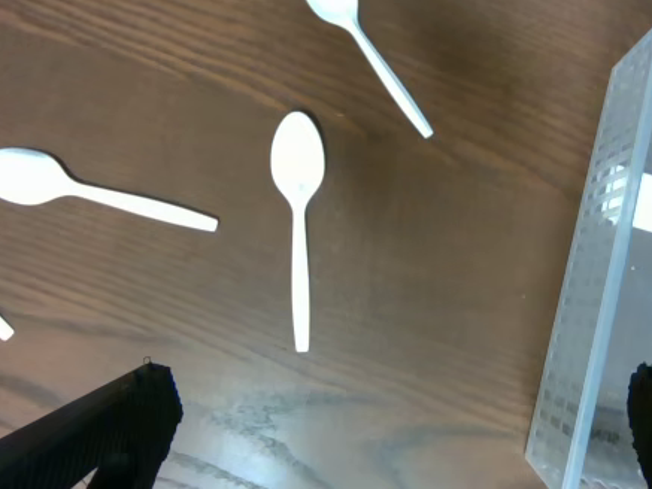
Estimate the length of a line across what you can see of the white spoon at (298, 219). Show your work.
Actual span: about 17.0 cm
Endpoints: (298, 112), (298, 351)
Span in pixels = 351 - 112 = 239 px
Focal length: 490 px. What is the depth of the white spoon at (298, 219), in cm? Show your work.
Depth = focal length * actual span / span in pixels = 490 * 17.0 / 239 = 34.9 cm
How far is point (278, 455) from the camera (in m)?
0.327
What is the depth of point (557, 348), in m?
0.343
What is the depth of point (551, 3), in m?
0.401
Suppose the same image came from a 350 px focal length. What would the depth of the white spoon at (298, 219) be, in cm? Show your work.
Depth = focal length * actual span / span in pixels = 350 * 17.0 / 239 = 24.9 cm
